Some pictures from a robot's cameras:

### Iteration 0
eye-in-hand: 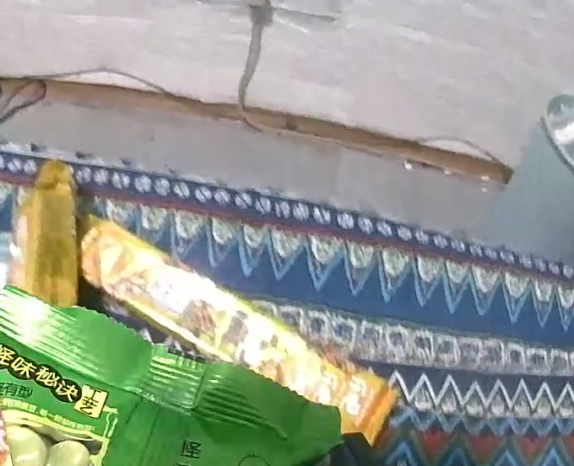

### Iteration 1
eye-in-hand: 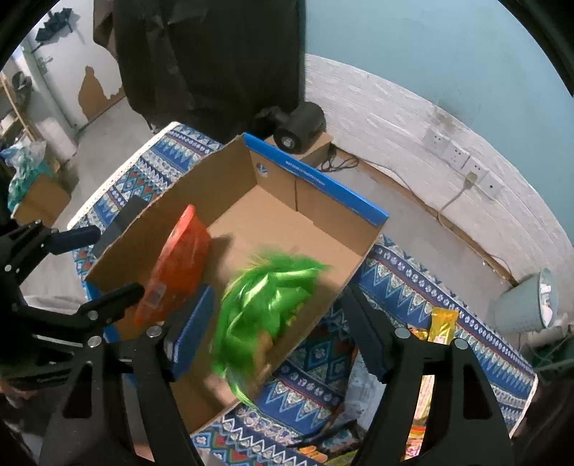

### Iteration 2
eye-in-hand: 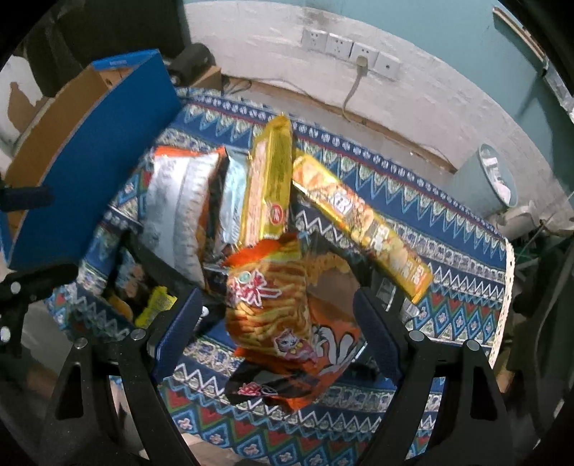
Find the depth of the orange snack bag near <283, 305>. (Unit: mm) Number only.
125
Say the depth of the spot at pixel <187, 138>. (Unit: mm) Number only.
253
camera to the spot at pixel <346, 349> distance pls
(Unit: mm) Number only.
149
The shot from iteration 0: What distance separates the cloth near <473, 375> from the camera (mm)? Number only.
320
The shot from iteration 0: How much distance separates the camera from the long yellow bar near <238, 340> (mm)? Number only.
288
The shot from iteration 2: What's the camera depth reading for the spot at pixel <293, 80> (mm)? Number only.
723
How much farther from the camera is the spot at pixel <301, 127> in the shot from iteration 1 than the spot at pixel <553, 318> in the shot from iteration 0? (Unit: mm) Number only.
381
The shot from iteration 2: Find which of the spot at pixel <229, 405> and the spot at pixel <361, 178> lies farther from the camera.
spot at pixel <361, 178>
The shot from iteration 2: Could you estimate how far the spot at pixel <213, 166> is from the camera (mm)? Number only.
213
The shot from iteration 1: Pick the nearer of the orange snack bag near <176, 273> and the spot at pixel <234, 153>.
orange snack bag near <176, 273>
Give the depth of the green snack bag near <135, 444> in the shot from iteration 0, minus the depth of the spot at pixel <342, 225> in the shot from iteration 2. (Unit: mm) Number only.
-138
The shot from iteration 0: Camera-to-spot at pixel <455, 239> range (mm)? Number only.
369
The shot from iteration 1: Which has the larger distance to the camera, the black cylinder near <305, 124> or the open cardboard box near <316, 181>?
black cylinder
